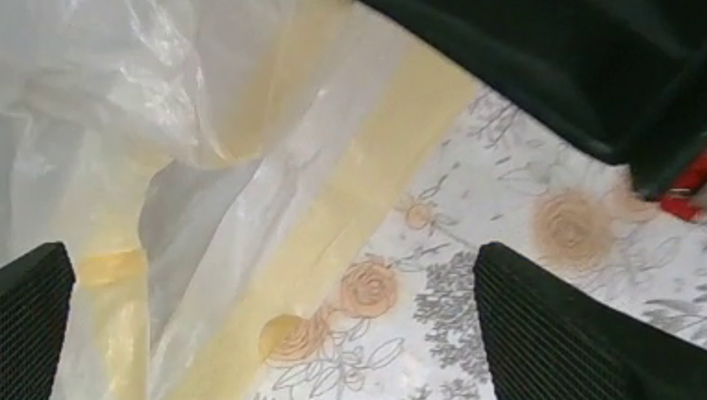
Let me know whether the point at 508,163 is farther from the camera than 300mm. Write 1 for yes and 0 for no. 1
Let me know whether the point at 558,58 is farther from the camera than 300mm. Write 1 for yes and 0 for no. 0
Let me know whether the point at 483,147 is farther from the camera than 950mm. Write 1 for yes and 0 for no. 0
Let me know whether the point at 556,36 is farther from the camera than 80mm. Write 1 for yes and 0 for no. 1
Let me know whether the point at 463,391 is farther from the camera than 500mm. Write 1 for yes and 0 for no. 0
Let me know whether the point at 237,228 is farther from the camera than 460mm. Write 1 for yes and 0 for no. 0
